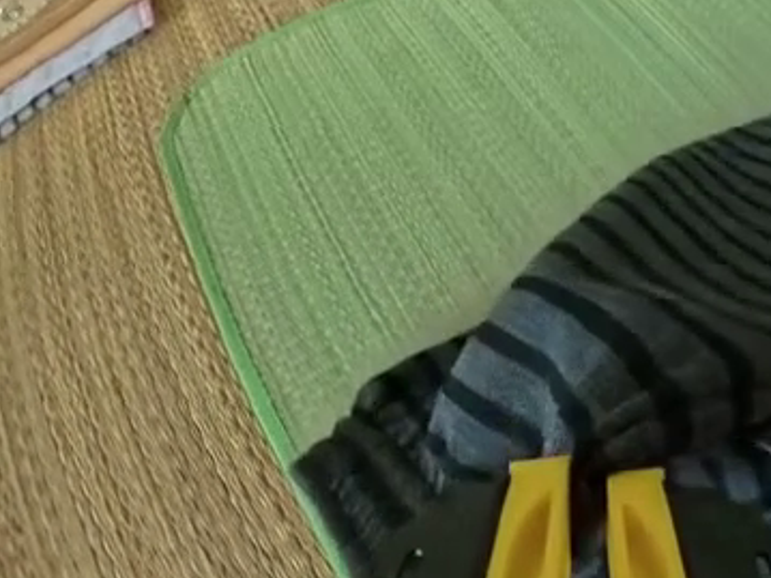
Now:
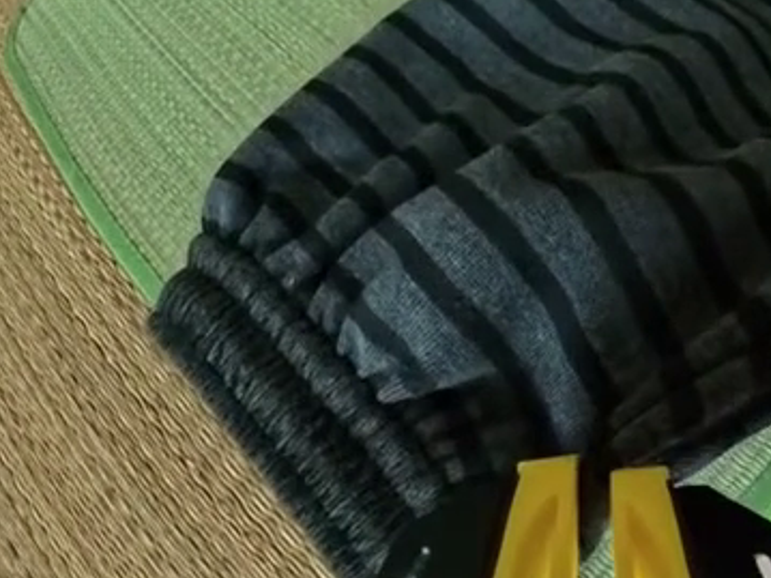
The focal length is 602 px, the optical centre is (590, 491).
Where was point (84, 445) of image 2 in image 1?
[194, 566]
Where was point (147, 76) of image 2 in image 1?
[305, 240]
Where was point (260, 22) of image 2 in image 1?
[413, 222]
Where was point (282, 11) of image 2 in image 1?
[437, 226]
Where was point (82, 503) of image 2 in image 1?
out of view
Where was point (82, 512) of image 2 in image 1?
out of view
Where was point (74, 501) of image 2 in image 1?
out of view
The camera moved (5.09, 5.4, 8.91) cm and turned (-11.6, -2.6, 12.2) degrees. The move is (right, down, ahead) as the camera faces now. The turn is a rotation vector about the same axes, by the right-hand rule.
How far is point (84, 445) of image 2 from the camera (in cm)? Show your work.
Match in image 1: (194, 566)
Lens distortion: too large to triangulate
Estimated depth ≈ 26.1 cm
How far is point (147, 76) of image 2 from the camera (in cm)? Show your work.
Match in image 1: (305, 240)
Lens distortion: too large to triangulate
Estimated depth ≈ 26.3 cm
